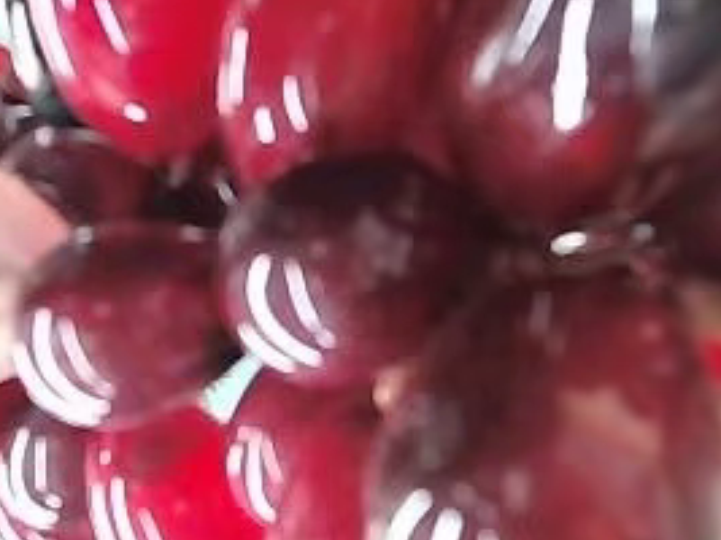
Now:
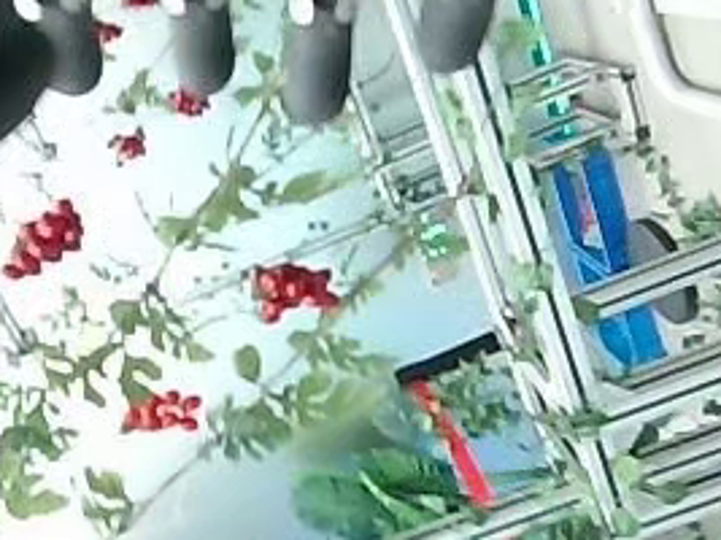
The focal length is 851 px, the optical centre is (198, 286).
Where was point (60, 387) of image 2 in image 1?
out of view
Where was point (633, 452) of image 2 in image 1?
hidden
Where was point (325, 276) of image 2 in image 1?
hidden
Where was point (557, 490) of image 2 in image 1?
hidden
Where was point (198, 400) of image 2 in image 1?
out of view
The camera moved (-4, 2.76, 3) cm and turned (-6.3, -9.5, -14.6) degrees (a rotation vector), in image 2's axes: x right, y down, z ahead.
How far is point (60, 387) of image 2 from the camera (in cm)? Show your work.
In image 1: out of view, so can't triangulate
Estimated depth ≈ 112.0 cm
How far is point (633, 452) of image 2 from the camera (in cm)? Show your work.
In image 1: hidden, so can't triangulate
Estimated depth ≈ 101.0 cm
